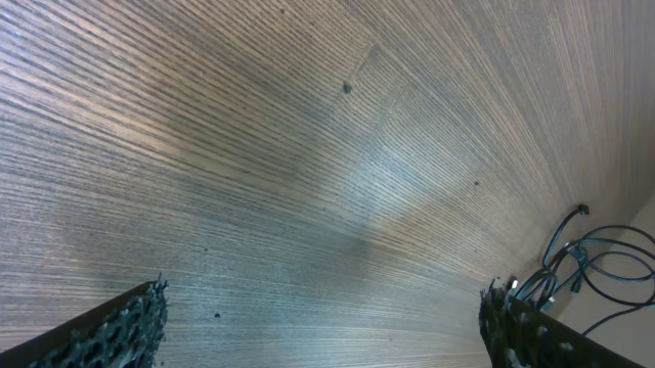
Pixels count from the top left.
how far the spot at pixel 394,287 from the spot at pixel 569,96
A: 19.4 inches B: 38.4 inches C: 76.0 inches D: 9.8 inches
D
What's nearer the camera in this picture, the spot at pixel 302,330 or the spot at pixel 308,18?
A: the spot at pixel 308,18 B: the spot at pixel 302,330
A
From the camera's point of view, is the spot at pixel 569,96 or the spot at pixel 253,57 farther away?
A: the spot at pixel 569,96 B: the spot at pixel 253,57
A
